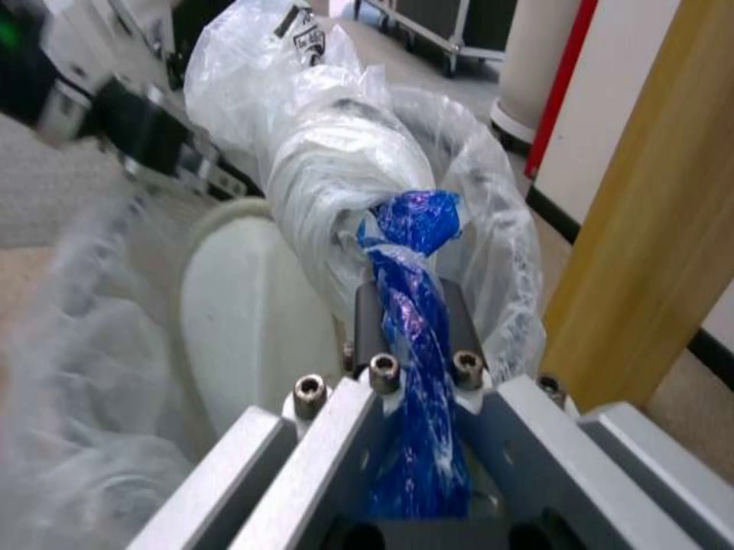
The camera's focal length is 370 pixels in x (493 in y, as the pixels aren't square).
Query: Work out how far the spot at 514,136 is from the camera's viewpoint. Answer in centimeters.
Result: 146.7
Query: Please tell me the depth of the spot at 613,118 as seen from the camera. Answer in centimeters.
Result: 93.1
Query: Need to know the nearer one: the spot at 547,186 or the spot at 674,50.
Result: spot at 674,50
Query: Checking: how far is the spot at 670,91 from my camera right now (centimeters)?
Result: 29.9
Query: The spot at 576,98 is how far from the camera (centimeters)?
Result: 101.6
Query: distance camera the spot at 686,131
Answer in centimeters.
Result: 30.4
